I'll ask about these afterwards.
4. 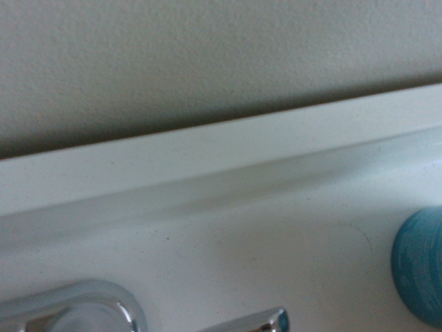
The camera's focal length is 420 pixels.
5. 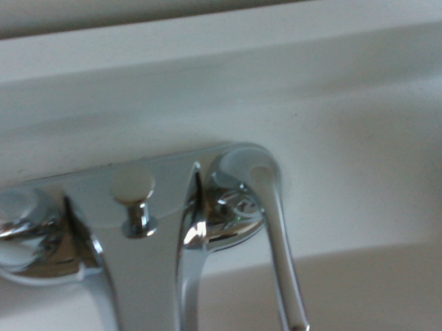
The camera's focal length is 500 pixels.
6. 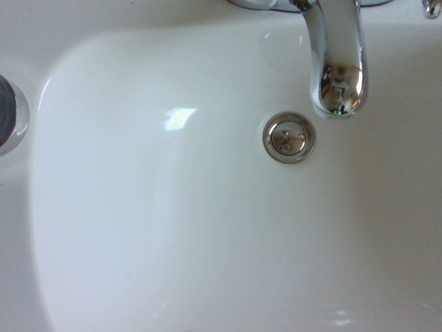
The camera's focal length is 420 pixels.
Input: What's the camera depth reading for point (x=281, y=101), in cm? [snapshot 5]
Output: 27.8 cm
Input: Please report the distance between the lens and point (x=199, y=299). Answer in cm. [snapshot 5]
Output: 25.4 cm
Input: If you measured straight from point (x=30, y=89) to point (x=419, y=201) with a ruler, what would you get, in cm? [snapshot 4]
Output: 21.3 cm
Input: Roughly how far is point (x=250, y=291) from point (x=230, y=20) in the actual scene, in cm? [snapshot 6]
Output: 20.8 cm
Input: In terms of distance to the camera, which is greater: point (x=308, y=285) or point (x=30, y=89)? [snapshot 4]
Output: point (x=308, y=285)
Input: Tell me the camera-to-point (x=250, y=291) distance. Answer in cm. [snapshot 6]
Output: 32.8 cm
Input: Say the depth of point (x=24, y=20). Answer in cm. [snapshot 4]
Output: 16.2 cm
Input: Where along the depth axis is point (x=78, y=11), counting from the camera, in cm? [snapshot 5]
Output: 25.7 cm
